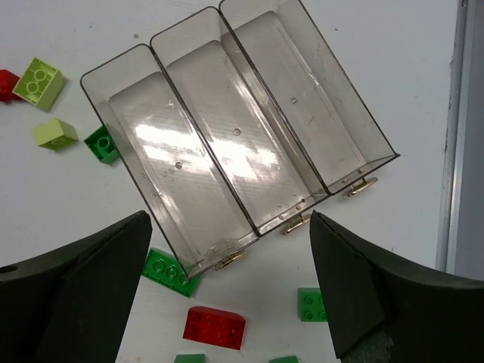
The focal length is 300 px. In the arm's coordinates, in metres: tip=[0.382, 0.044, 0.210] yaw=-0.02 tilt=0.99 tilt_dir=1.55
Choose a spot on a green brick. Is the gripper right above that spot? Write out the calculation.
Green brick: pixel (311, 309)
Spot straight below the gripper: (235, 217)
Offset right in the picture ≈ 0.085 m
Offset up in the picture ≈ -0.099 m
Picture right, in the arm's axes = (cos(yaw), sin(yaw)) = (cos(-0.02), sin(-0.02)) = (1.000, -0.020)
Picture up, in the arm's axes = (-sin(yaw), cos(yaw)) = (0.020, 1.000)
Move = offset right × picture right + offset up × picture up = 0.085 × (1.000, -0.020) + (-0.099) × (0.020, 1.000) = (0.083, -0.101) m
New position = tip + move = (0.382, 0.044) + (0.083, -0.101) = (0.465, -0.057) m
Length of the move = √(0.083² + (-0.101)²) = 0.131 m
Lined up (within 0.02 m)? 0.131 ≥ 0.02, so no
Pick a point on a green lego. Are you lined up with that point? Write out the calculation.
Green lego: pixel (39, 86)
Spot straight below the gripper: (235, 217)
Offset right in the picture ≈ -0.222 m
Offset up in the picture ≈ 0.145 m
Picture right, in the arm's axes = (cos(yaw), sin(yaw)) = (cos(-0.02), sin(-0.02)) = (1.000, -0.020)
Picture up, in the arm's axes = (-sin(yaw), cos(yaw)) = (0.020, 1.000)
Move = offset right × picture right + offset up × picture up = -0.222 × (1.000, -0.020) + 0.145 × (0.020, 1.000) = (-0.219, 0.149) m
New position = tip + move = (0.382, 0.044) + (-0.219, 0.149) = (0.163, 0.193) m
Length of the move = √((-0.219)² + 0.149²) = 0.265 m
Lined up (within 0.02 m)? 0.265 ≥ 0.02, so no
